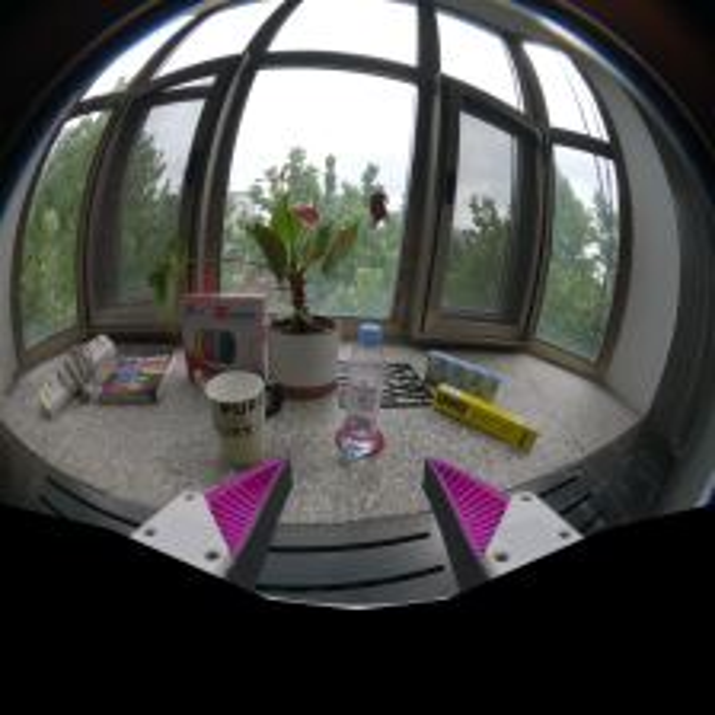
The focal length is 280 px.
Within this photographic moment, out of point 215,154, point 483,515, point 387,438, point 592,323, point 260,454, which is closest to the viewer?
point 483,515

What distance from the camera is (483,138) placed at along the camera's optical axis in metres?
0.762

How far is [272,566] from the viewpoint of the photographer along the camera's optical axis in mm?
245

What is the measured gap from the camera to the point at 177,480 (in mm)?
330

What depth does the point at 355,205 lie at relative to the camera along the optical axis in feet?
2.782

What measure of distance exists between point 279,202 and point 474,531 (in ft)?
2.241

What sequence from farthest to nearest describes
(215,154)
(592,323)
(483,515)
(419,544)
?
(592,323), (215,154), (419,544), (483,515)

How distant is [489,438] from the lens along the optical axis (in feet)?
1.728

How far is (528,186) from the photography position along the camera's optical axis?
85.9 centimetres

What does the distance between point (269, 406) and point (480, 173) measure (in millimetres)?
1082

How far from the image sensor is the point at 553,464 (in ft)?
1.435

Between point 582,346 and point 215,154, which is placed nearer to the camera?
point 215,154

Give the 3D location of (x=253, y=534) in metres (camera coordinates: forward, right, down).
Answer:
(0.083, -0.039, 0.067)

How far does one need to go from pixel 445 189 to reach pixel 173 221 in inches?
36.18

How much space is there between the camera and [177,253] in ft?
1.639

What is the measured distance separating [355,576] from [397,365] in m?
0.640

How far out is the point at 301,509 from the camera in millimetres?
339

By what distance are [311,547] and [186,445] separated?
0.940 feet

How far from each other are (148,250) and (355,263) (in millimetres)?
772

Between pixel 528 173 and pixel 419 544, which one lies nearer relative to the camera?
pixel 419 544

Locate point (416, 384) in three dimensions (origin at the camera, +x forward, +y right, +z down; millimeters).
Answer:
(733, 156, 75)

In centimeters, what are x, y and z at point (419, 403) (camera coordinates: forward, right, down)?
(63.9, 14.5, 11.1)

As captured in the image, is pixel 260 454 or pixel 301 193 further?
pixel 301 193
